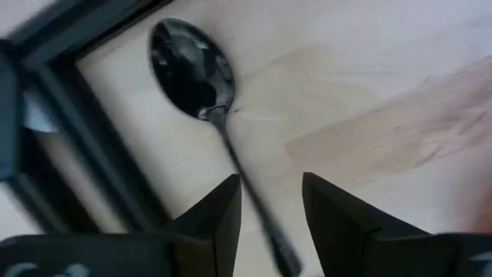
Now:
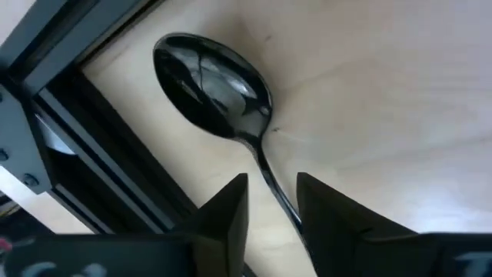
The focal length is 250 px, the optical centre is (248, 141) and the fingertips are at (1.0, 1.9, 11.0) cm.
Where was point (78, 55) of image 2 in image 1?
[76, 41]
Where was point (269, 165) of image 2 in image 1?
[232, 145]
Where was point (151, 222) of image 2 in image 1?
[116, 215]
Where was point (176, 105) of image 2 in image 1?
[161, 82]
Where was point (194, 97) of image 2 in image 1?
[178, 75]
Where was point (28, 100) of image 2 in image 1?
[22, 77]
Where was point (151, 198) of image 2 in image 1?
[126, 186]
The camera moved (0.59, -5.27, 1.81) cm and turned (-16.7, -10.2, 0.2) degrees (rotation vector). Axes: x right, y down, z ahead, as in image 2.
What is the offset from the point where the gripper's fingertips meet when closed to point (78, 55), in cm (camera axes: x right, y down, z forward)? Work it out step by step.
Same point in image 1: (76, 41)
Lens distortion: small
Without the rotation = (76, 41) rotated by (16.7, 10.2, -0.2) degrees = (112, -39)
Disparity in y = -39 - 55 = -94 px
Pixels from centre = -39 - 141 = -180 px
Depth = (focal length × move down - pixels from centre × move ahead) / disparity = (250 × (-5.27) - (-180) × 1.81) / (-94) = (-1317.5 - (-325.8)) / (-94) = -991.7 / (-94) = 10.6 cm
Right of the camera = (x - centre x) × depth / focal length = (78 - 248) × 10.6 / 250 = -7.2 cm
Down from the camera = (y - centre y) × depth / focal length = (55 - 141) × 10.6 / 250 = -3.6 cm
Offset = (right, down, depth) - fingertips = (-7.2, -3.6, 10.6) - (1.0, 1.9, 11.0) = (-8.2, -5.5, -0.4) cm
Between the fingers? no
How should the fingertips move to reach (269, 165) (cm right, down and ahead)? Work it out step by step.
Same point in image 1: (232, 145)
Lens distortion: small
Without the rotation = (232, 145) rotated by (16.7, 10.2, -0.2) degrees = (277, 70)
Disparity in y = 70 - 165 = -95 px
Pixels from centre = 70 - 141 = -71 px
Depth = (focal length × move down - pixels from centre × move ahead) / disparity = (250 × (-5.27) - (-71) × 1.81) / (-95) = (-1317.5 - (-128.51)) / (-95) = -1188.99 / (-95) = 12.5 cm
Right of the camera = (x - centre x) × depth / focal length = (269 - 248) × 12.5 / 250 = 1.1 cm
Down from the camera = (y - centre y) × depth / focal length = (165 - 141) × 12.5 / 250 = 1.2 cm
Offset = (right, down, depth) - fingertips = (1.1, 1.2, 12.5) - (1.0, 1.9, 11.0) = (0.1, -0.7, 1.5) cm
Between the fingers? no
